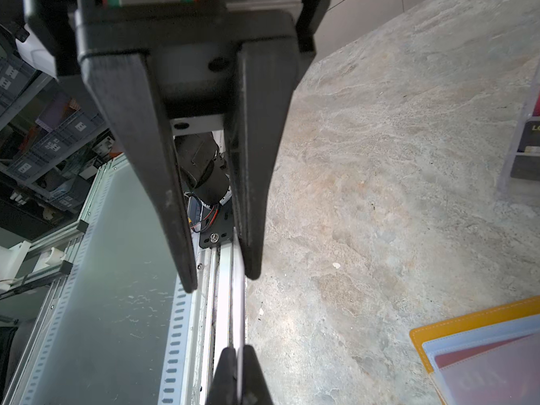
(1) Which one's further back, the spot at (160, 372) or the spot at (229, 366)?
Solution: the spot at (160, 372)
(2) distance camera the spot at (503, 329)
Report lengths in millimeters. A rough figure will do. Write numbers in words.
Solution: two hundred forty-seven millimetres
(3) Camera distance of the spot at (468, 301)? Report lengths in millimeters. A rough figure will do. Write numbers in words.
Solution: two hundred seventy-three millimetres
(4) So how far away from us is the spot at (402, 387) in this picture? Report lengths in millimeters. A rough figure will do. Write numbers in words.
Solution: two hundred fifty-eight millimetres
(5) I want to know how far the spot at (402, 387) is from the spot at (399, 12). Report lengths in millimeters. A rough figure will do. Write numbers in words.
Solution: six hundred twenty-five millimetres
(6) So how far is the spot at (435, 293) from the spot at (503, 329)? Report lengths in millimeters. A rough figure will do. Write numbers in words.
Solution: fifty-one millimetres
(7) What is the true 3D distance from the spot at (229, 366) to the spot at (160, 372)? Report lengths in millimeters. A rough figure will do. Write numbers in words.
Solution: three hundred seventy millimetres
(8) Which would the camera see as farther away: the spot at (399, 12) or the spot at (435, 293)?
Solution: the spot at (399, 12)
